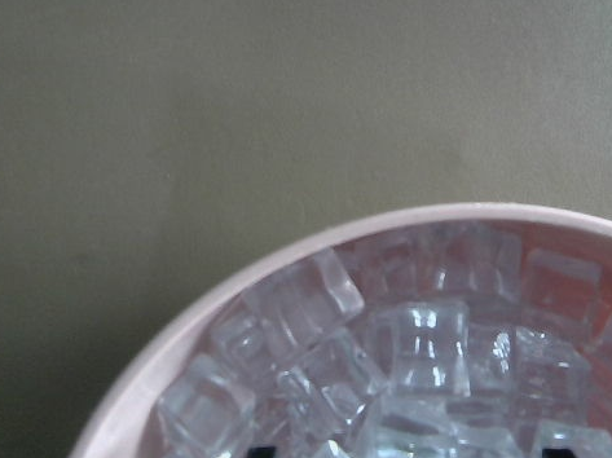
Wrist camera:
the ice at (560,286) width (real): 2.5 cm
